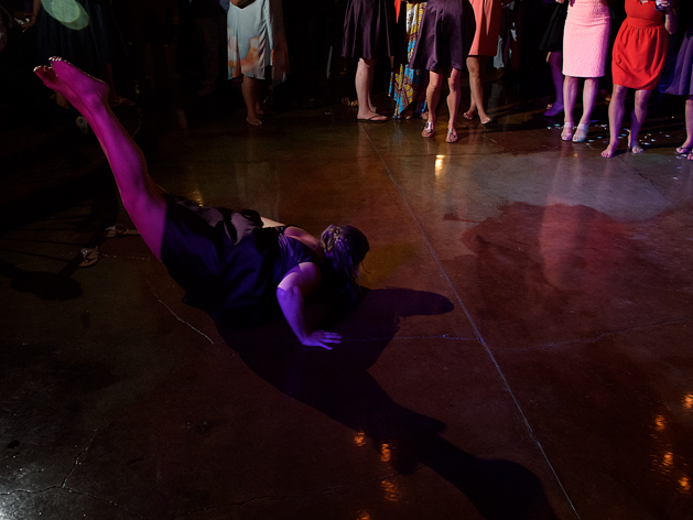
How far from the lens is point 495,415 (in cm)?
231

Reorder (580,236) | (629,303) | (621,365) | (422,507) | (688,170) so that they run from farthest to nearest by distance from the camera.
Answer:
(688,170) → (580,236) → (629,303) → (621,365) → (422,507)

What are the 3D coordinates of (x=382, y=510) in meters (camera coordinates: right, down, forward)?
(0.11, 0.79, 1.93)

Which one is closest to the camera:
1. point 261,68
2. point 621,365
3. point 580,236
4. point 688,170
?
point 621,365

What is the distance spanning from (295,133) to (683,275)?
3.74 metres

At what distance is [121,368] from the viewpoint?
2.59 meters

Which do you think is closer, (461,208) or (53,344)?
(53,344)

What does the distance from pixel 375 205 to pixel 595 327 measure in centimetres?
182

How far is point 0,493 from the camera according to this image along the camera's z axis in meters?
2.01

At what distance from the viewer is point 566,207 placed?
4175mm

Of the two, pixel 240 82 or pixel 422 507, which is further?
pixel 240 82

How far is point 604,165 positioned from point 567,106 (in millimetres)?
938

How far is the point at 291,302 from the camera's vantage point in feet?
8.21

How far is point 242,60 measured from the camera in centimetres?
582

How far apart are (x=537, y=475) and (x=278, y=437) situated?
2.97ft

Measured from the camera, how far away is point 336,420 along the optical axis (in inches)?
90.7

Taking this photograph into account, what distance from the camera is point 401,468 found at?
209 cm

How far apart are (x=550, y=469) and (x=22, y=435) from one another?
1865 mm

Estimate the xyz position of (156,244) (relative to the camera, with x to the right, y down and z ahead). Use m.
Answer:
(-0.80, -0.07, 2.60)

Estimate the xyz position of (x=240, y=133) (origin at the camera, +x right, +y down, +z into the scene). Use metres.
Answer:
(-1.01, -1.21, 5.86)

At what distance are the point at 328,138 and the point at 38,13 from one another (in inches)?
106

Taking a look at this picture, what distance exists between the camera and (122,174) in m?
2.57

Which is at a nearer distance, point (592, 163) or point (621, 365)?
point (621, 365)
